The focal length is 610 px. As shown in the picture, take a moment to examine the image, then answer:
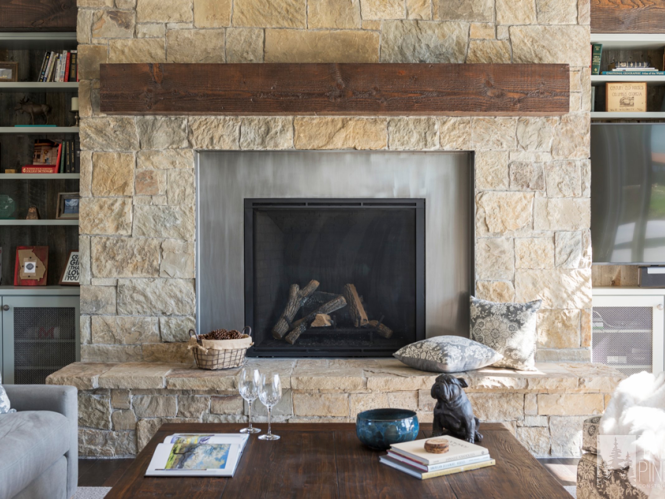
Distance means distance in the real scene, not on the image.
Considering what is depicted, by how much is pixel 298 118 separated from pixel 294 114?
0.37ft

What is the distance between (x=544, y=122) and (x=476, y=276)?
0.91 m

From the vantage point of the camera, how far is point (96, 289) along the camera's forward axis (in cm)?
327

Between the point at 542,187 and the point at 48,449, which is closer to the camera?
the point at 48,449

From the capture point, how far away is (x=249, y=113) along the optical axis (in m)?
3.15

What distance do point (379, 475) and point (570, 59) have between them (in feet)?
8.60

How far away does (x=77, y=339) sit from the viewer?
3.48m

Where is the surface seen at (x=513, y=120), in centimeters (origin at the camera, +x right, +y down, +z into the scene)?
(98, -70, 331)

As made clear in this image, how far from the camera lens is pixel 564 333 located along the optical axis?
334 cm

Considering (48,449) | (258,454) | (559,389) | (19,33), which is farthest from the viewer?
(19,33)

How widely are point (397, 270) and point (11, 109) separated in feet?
8.63

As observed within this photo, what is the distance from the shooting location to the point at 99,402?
9.93 feet

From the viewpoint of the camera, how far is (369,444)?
71.7 inches

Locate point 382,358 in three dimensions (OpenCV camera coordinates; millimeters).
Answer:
(282, 613, 3417)

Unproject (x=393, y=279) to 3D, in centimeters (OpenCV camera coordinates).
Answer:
(35, 17, 348)

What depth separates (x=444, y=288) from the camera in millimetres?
3441

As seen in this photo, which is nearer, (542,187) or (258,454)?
(258,454)

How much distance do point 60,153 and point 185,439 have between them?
96.9 inches

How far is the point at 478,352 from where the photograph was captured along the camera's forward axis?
9.94 ft

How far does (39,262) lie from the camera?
3.69 meters

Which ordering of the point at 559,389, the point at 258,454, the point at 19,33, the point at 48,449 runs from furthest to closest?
1. the point at 19,33
2. the point at 559,389
3. the point at 48,449
4. the point at 258,454

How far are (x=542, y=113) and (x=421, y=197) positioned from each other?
77 centimetres

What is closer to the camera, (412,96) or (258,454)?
(258,454)
